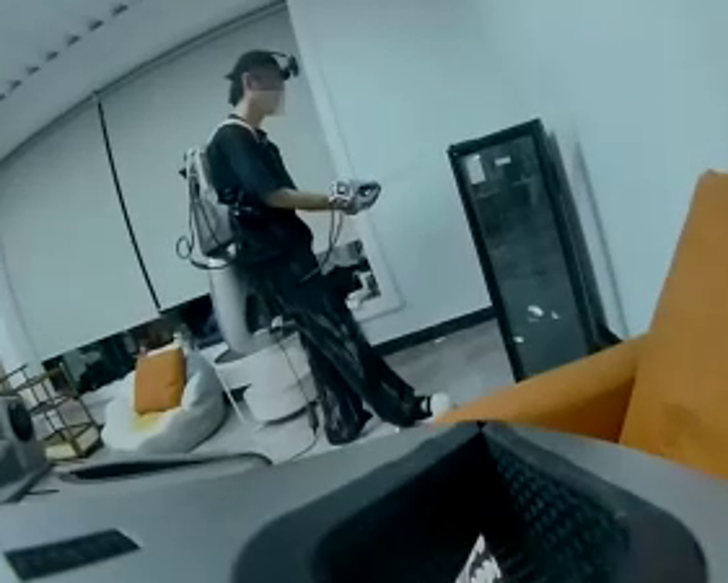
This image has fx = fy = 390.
**I'd like the distance from the camera to the point at <174, 229>. In metres, please. Reply in plain English.**
The camera depth at the point at <174, 229> is 2.84 metres.

**I'd like the distance from the camera to the point at <182, 148>. In metres, please. Reply in plain English.**
The camera depth at the point at <182, 148> is 2.69 metres.

**I'd like the distance from the camera to the point at <534, 11>. In metres, please. Reply in plain English.**
The camera depth at the point at <534, 11> is 1.03 metres.

**I'd like the distance from the camera to the point at <452, 234>. In metres, please. Reply in plain English.**
The camera depth at the point at <452, 234> is 2.26 metres.

**I'd like the distance from the camera to the point at <413, 260>. In metres, please. Reply in plain English.**
The camera depth at the point at <413, 260> is 2.35 metres.

